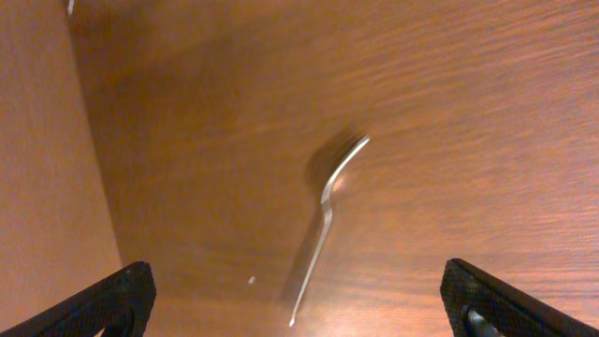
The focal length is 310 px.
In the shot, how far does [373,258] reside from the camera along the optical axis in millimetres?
266

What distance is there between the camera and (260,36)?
0.286 m

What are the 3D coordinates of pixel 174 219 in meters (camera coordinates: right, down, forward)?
(-0.150, 0.060, 0.360)

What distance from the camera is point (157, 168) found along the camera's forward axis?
362 millimetres

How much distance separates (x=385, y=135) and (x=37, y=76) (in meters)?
0.404

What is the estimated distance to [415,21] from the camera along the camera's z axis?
0.231m

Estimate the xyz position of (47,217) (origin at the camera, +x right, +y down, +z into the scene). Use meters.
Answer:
(-0.294, 0.056, 0.348)

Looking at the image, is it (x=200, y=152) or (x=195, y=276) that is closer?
(x=200, y=152)

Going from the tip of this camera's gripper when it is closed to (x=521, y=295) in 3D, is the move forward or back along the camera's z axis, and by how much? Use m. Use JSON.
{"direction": "back", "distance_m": 0.026}

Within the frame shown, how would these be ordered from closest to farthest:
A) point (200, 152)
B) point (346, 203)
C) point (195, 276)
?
point (346, 203)
point (200, 152)
point (195, 276)

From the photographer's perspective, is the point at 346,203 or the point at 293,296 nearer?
the point at 346,203

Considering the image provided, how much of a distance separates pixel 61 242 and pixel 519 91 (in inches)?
19.01

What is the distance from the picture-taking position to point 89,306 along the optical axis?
67 mm

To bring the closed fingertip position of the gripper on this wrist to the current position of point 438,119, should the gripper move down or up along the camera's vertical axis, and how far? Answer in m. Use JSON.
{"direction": "up", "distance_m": 0.072}

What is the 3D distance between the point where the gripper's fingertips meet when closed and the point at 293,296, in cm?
23.0

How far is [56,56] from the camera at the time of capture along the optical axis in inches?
14.87

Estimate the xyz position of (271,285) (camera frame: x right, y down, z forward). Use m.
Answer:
(-0.030, 0.121, 0.314)

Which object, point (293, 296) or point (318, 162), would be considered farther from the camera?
point (293, 296)

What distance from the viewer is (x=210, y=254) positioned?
344mm

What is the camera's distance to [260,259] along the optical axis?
31.7 centimetres

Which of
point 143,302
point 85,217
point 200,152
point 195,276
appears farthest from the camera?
point 85,217

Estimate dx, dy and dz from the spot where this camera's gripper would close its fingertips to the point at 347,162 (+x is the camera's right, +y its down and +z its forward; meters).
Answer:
(0.042, -0.040, 0.171)

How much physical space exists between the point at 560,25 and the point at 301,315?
31.3cm

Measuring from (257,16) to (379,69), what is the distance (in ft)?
0.418

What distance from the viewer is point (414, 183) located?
0.246 m

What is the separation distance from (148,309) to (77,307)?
32 millimetres

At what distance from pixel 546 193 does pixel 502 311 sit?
190mm
